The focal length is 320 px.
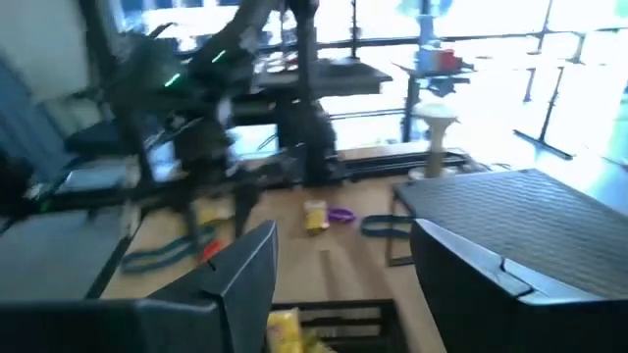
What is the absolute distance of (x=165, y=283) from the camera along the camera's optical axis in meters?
0.462

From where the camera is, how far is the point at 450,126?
61.8 centimetres

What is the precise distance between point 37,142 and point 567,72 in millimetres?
4279

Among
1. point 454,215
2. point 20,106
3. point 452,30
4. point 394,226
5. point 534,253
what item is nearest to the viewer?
point 534,253

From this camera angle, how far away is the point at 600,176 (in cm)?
241.7

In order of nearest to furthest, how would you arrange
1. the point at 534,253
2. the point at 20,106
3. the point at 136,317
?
the point at 136,317
the point at 534,253
the point at 20,106

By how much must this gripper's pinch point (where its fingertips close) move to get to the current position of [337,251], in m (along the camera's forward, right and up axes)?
(0.403, 0.017, -0.102)

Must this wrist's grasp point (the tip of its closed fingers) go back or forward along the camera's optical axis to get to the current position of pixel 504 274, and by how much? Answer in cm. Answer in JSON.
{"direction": "back", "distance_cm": 4.2}

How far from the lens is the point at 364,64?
1.157m

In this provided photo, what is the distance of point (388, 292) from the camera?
0.432 metres

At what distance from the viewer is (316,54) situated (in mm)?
604

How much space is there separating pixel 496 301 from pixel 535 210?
35.4 cm

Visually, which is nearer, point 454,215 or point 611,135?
point 454,215

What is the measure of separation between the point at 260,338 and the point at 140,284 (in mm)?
465

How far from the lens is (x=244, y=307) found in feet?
0.231

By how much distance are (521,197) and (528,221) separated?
5.2 centimetres

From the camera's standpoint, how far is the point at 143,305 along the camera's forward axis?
36 millimetres

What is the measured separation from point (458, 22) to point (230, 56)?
3.243 metres

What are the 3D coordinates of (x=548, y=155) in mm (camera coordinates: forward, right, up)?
(2800, 2028, 187)

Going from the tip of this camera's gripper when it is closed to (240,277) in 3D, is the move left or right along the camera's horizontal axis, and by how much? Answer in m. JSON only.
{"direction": "left", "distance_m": 0.027}

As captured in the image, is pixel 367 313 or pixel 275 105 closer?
pixel 367 313

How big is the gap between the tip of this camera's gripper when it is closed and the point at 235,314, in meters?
0.053

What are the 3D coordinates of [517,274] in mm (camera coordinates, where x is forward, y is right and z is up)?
(67, 42, -21)

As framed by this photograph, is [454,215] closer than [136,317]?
No

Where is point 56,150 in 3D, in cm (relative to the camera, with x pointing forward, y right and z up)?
(211.6, -177.7, 17.5)

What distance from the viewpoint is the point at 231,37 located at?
409 millimetres

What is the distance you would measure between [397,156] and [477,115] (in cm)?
293.1
